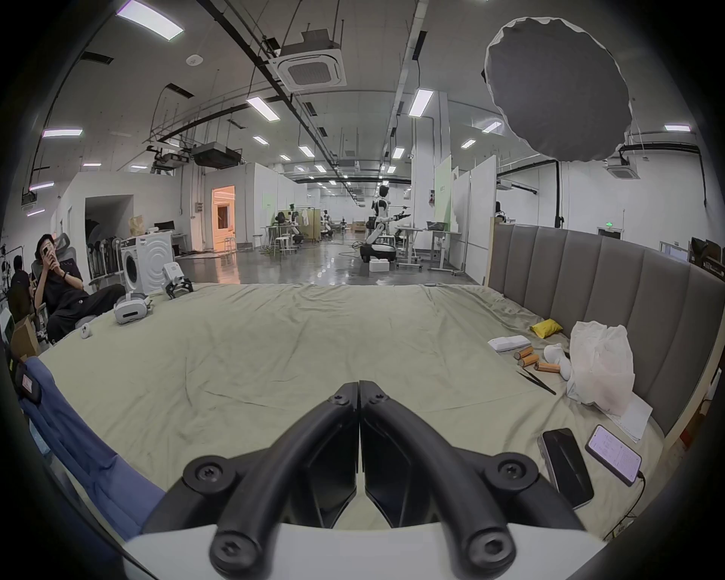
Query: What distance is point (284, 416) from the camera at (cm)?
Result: I'd estimate 30.7 centimeters.
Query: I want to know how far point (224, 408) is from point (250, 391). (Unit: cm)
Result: I get 6.5 centimeters.
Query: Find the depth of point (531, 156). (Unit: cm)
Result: Maybe 474.3 centimeters.
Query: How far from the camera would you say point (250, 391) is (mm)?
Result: Its depth is about 351 millimeters.
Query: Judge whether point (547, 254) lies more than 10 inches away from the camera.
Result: Yes
